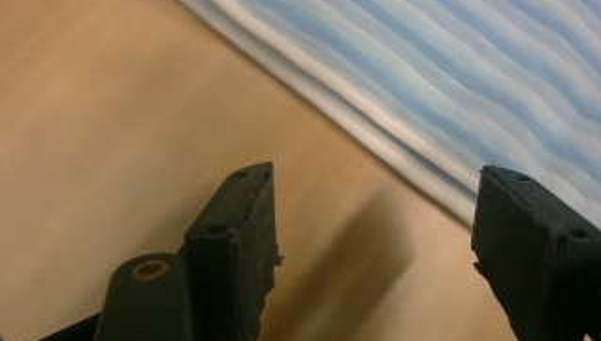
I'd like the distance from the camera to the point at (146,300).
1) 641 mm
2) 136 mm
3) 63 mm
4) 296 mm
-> 3
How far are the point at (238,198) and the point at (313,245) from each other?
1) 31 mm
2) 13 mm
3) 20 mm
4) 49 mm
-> 4
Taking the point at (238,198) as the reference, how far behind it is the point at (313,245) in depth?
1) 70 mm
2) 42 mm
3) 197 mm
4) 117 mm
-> 2
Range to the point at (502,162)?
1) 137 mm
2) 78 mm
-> 1
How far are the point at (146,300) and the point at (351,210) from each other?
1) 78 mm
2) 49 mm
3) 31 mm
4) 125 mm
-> 1
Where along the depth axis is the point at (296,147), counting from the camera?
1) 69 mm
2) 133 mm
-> 2
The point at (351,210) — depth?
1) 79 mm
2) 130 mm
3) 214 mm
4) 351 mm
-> 2
